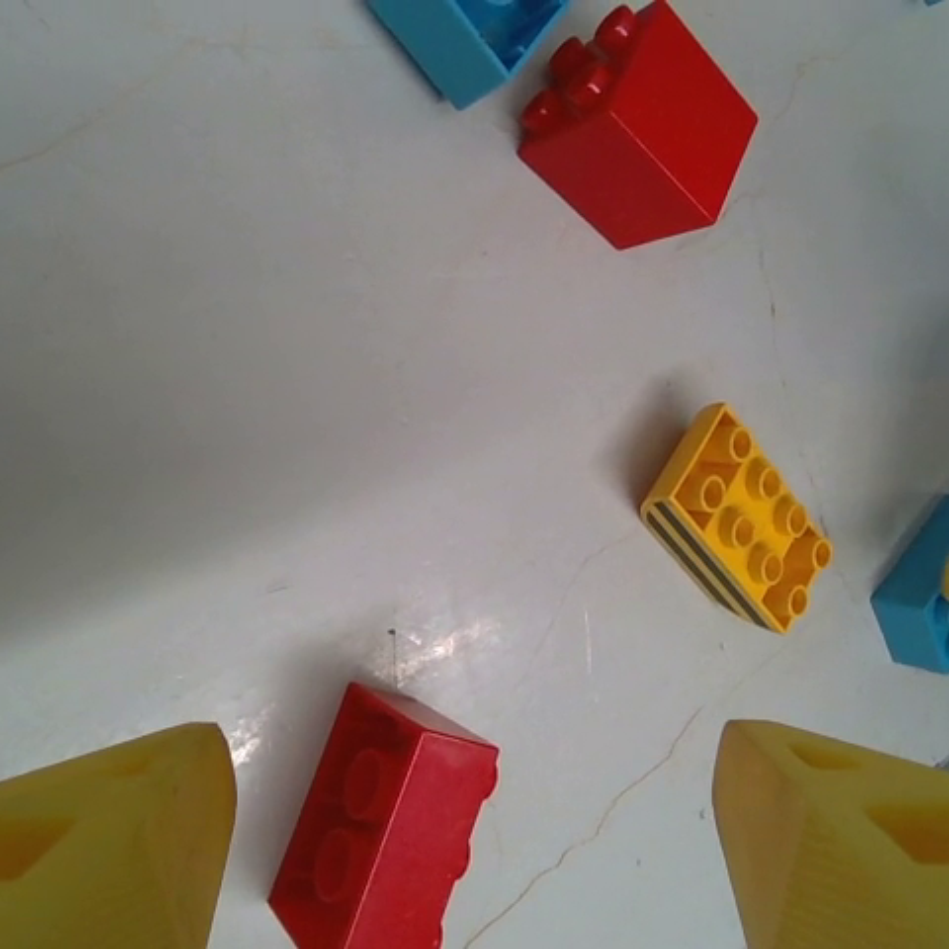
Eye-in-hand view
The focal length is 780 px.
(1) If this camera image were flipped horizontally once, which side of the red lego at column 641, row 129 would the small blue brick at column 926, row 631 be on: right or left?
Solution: left
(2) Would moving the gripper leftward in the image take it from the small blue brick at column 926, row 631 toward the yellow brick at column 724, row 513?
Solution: yes
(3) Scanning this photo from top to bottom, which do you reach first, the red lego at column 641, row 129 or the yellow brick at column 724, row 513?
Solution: the red lego
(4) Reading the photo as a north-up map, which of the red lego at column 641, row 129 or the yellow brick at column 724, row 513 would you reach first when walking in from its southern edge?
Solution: the yellow brick
